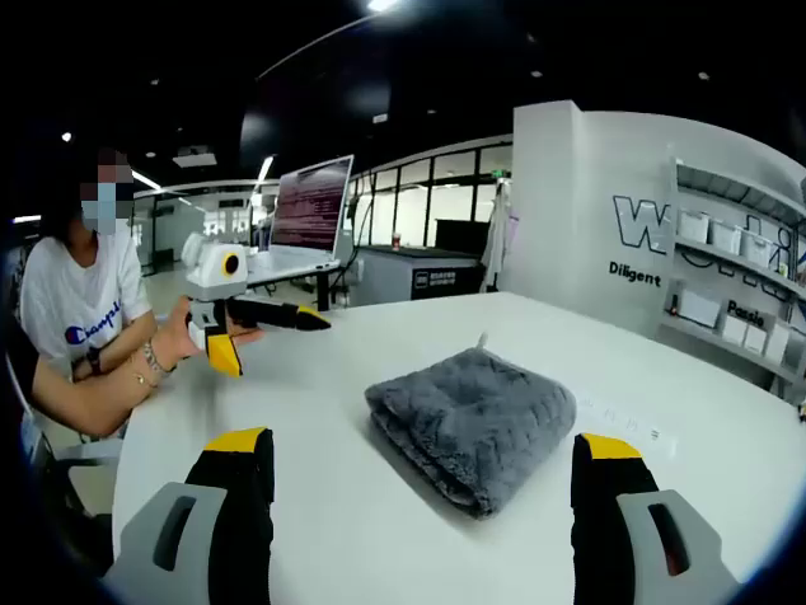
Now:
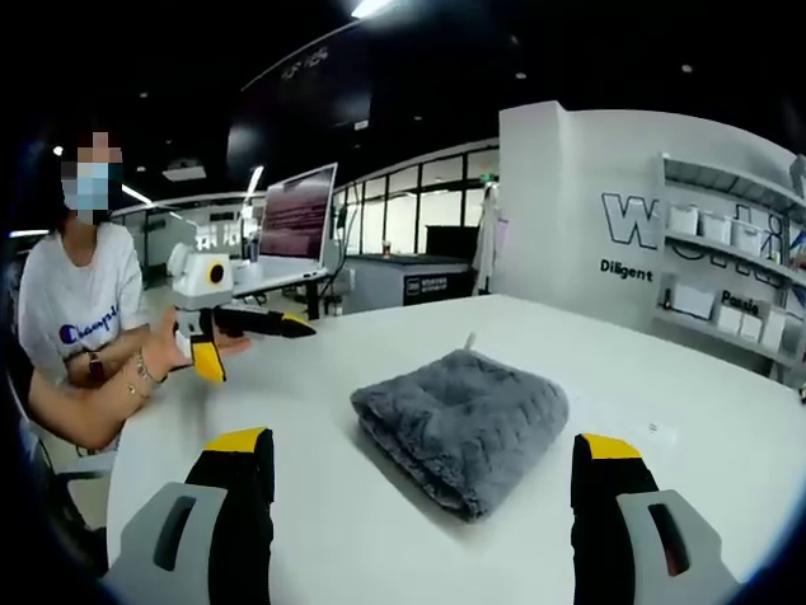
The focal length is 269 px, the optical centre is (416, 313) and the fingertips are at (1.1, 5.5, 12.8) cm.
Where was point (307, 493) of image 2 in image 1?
[318, 489]
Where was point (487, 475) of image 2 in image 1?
[499, 475]
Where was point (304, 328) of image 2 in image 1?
[319, 322]
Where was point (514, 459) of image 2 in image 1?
[523, 459]
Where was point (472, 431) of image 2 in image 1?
[485, 431]
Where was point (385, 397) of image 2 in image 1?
[400, 394]
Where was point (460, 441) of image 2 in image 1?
[474, 440]
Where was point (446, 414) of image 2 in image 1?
[460, 413]
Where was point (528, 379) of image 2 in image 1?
[538, 381]
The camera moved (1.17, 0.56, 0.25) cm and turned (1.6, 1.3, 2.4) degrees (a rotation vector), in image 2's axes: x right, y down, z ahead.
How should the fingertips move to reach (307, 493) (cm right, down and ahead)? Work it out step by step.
In image 1: (318, 489)
Lens distortion: too large to triangulate
Depth by eye ≈ 18.0 cm
Right of the camera ≈ -9.4 cm
Down from the camera ≈ 15.6 cm
Offset = (right, down, depth) - fingertips = (-9.4, 15.6, 18.0) - (1.1, 5.5, 12.8) = (-10.5, 10.1, 5.2) cm
Between the fingers? no
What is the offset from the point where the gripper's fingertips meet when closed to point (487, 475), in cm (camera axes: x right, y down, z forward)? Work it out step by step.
In image 1: (499, 475)
Lens distortion: too large to triangulate
Depth by eye ≈ 16.0 cm
Right of the camera ≈ 5.0 cm
Down from the camera ≈ 11.4 cm
Offset = (right, down, depth) - fingertips = (5.0, 11.4, 16.0) - (1.1, 5.5, 12.8) = (3.9, 5.9, 3.2) cm
Between the fingers? no
